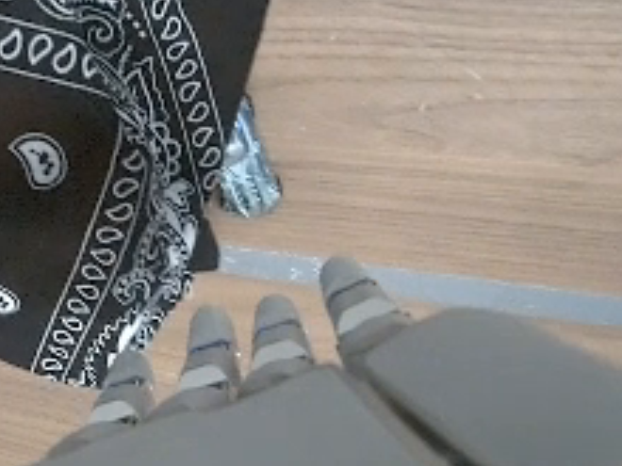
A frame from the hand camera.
Question: Looking at this photo, is the spot at <247, 196> or the spot at <4, 100> farther from where the picture was taken?
Answer: The farther one is the spot at <247, 196>.

Question: Looking at this photo, is the spot at <193, 38> or the spot at <484, 221> farther from where the picture was taken?
Answer: The farther one is the spot at <484, 221>.

Question: Is the separation between the spot at <442, 134> and the camera under 60 centimetres? Yes or no?
Answer: yes

